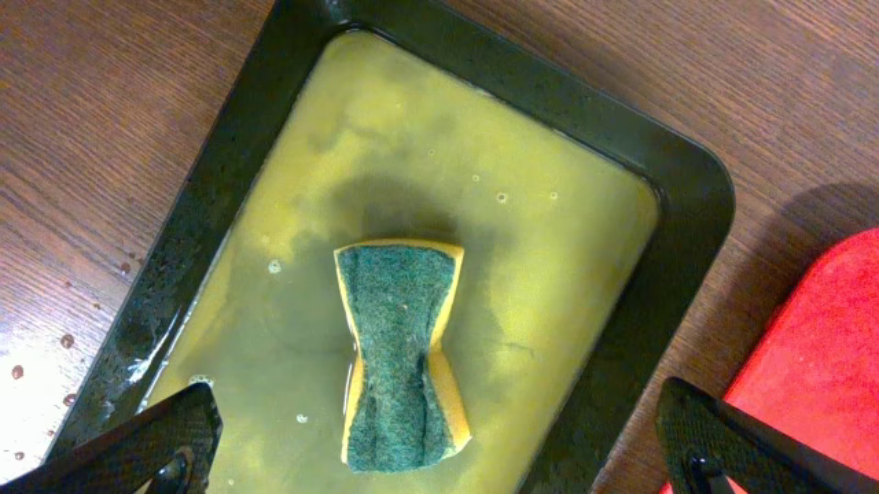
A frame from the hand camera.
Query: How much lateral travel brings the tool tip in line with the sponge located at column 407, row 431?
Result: 0.5 in left.
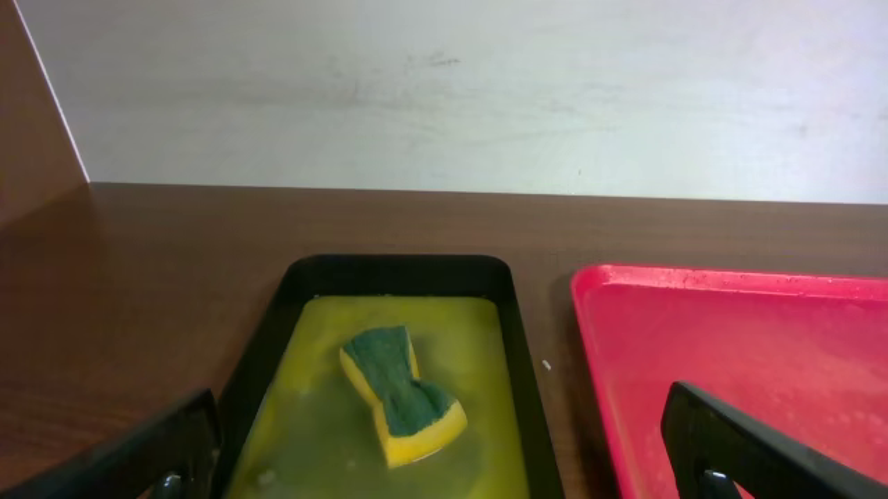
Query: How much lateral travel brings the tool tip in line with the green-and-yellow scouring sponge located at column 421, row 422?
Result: 0.5 in left.
